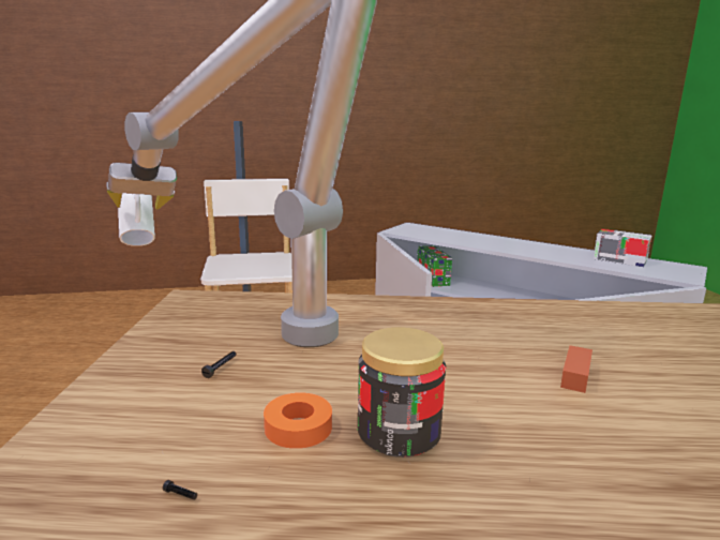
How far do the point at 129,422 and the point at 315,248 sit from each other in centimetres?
29.0

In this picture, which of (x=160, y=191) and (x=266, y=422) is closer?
(x=266, y=422)

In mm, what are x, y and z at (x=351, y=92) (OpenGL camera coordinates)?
(-9, 197, -576)

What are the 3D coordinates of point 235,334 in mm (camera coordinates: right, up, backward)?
(-174, -90, -716)

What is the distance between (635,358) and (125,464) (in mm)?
604

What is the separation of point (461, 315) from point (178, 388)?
1.400 ft

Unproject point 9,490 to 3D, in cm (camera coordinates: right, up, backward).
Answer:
(-29.1, -18.2, -41.9)

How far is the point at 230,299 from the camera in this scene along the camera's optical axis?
0.845 m

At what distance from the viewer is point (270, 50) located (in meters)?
0.636

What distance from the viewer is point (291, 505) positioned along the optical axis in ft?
1.355

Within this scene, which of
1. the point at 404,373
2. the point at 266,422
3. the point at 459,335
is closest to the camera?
the point at 404,373

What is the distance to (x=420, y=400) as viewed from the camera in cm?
45.1

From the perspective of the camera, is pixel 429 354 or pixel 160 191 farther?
pixel 160 191

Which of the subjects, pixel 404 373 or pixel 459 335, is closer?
pixel 404 373

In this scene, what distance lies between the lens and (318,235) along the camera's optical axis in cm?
65.4

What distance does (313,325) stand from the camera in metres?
0.671

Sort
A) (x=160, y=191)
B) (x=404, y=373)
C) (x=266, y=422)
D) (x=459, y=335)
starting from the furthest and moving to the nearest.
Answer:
(x=160, y=191)
(x=459, y=335)
(x=266, y=422)
(x=404, y=373)

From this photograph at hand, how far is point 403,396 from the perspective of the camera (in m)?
0.448

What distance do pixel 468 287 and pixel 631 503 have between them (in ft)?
4.221

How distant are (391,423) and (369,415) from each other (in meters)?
0.023

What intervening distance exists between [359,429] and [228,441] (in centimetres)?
12.5

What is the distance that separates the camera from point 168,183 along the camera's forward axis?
958mm

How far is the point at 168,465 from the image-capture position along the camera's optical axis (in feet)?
1.489
